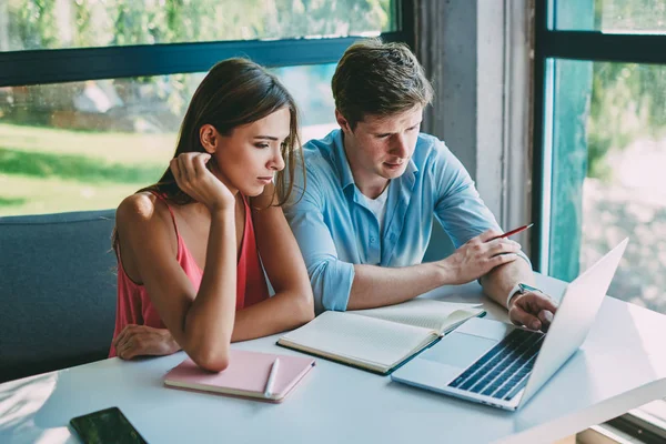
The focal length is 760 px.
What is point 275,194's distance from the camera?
5.61 ft

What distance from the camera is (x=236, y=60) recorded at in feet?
5.16

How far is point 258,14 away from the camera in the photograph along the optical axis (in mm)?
2652

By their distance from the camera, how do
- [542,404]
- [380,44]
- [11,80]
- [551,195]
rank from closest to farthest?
[542,404]
[380,44]
[11,80]
[551,195]

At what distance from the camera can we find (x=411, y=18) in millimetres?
2898

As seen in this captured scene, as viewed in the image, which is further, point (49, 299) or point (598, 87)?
point (598, 87)

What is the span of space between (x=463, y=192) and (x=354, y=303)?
527mm

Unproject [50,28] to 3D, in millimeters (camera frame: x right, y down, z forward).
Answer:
(-868, -595, 2348)

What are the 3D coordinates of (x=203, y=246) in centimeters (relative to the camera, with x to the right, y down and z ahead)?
(-27, 5, 160)

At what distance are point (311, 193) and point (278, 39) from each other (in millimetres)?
1050

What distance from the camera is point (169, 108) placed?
2590 millimetres

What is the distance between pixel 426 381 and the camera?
123 centimetres

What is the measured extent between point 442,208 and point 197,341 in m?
0.92

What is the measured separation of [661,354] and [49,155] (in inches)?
74.3

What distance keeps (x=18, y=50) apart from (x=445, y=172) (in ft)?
4.39

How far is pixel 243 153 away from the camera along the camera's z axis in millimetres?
1533

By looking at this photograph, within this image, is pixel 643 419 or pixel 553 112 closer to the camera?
pixel 643 419

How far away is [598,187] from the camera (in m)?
2.54

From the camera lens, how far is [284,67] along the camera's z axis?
272 centimetres

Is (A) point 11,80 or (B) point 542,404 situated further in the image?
(A) point 11,80

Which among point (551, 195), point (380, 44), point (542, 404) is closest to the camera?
point (542, 404)

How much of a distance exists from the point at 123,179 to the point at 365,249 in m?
1.00

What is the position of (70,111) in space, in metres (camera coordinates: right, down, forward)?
(-0.84, -0.35, 2.43)
